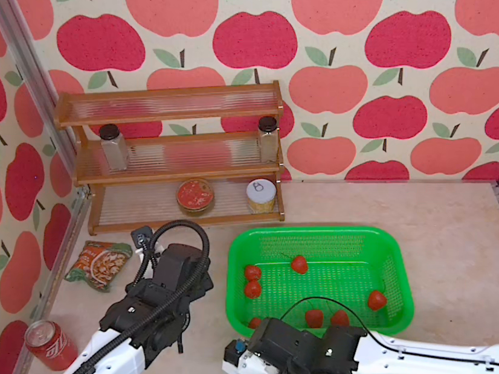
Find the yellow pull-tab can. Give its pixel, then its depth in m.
(261, 193), 1.125 m
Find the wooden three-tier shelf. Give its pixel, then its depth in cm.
(177, 155), 118.4 cm
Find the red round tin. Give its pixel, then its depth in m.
(194, 197), 1.140 m
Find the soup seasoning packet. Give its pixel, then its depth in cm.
(99, 263), 104.2 cm
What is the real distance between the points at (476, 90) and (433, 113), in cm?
10.6
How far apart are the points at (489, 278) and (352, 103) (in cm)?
53.1
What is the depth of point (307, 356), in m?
0.613
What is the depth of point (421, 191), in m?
1.229
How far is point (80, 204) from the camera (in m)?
1.249
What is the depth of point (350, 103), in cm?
109.3
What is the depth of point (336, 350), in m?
0.575
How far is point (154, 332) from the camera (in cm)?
54.7
